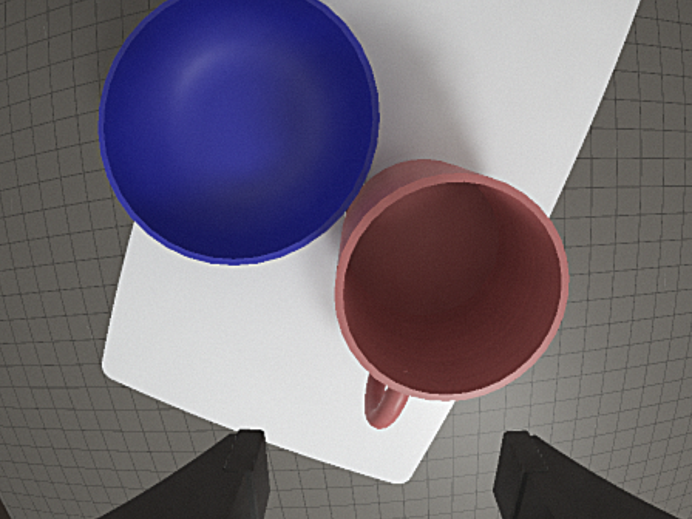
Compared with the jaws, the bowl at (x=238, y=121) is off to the left.
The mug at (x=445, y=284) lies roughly 15.3 centimeters from the fingertips.
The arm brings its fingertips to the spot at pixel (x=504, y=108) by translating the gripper 6.9 centimeters to the right, 9.7 centimeters up and 15.1 centimeters forward.
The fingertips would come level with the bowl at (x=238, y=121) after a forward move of 14.6 centimeters.
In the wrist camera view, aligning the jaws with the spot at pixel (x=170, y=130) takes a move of 10.1 centimeters to the left and 8.8 centimeters up.
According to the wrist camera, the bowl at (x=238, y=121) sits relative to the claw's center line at 9.1 centimeters up.
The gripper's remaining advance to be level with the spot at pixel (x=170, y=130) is 14.1 centimeters.
